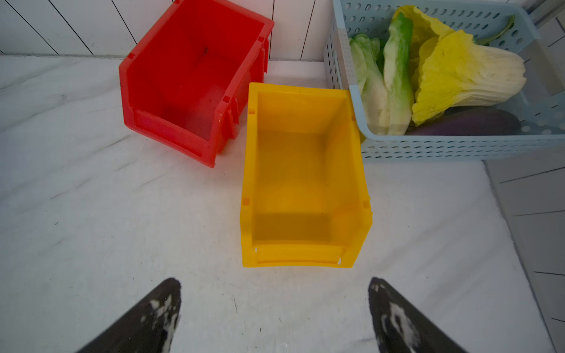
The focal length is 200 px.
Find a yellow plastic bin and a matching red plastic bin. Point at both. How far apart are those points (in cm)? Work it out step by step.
Yellow plastic bin: pixel (307, 215), depth ≈ 25.5 cm
Matching red plastic bin: pixel (189, 70), depth ≈ 30.1 cm
Difference in the image plane ≈ 26.1 cm
Depth difference = 30.1 − 25.5 = 4.6 cm
Distance = √(difference in the image plane² + depth difference²) = √(26.1² + 4.6²) = 26.5 cm
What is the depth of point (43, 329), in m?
0.197
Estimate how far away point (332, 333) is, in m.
0.222
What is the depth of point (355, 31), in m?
0.307
